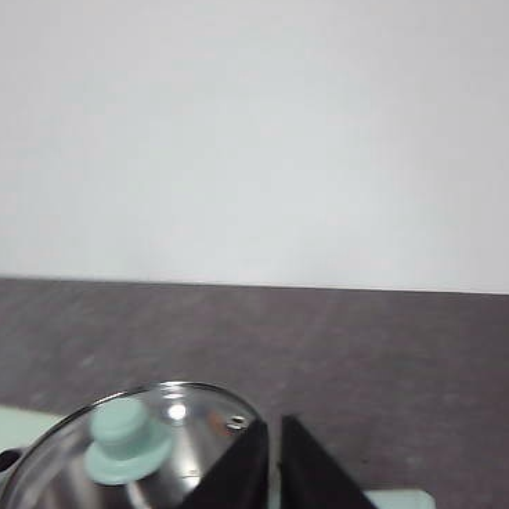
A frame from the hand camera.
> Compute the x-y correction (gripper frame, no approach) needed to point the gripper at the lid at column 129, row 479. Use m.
0.076 m to the left / 0.141 m down
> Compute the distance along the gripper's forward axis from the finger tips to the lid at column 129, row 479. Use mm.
168 mm
